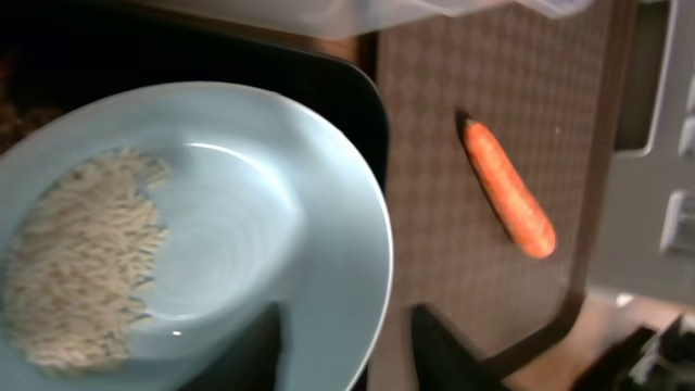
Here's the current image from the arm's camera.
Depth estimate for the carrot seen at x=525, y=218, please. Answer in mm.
About 238 millimetres
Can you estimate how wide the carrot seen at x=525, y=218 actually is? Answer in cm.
About 2.2 centimetres
